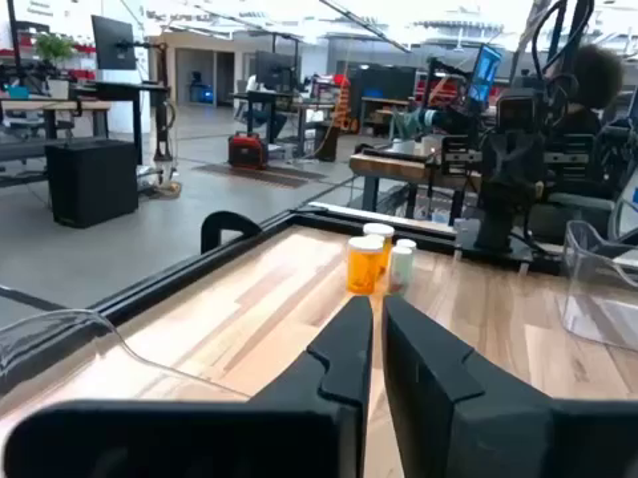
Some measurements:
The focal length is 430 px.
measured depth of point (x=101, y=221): 329 centimetres.
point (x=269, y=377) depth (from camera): 40 centimetres.
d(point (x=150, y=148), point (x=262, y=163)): 134 centimetres.
